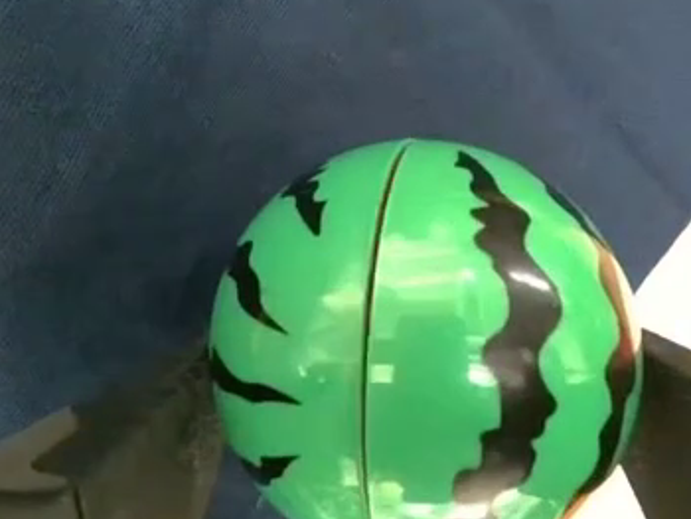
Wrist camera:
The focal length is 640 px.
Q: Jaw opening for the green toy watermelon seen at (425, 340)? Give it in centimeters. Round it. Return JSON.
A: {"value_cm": 5}
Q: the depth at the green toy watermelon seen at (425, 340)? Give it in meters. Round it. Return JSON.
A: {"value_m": 0.07}
